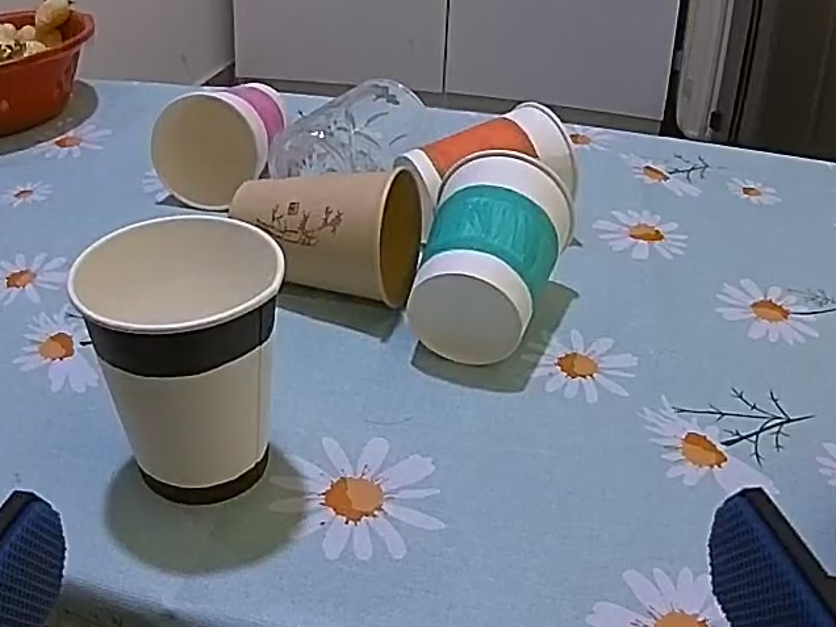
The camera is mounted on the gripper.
Where would you grab the black-and-white paper cup, its right or left side, to pull it in toward the middle of the image?
A. left
B. right
B. right
If air were blown at the black-and-white paper cup from the outside inward toward the photo's middle, which way would the black-and-white paper cup be pushed, right or left?
A. left
B. right
B. right
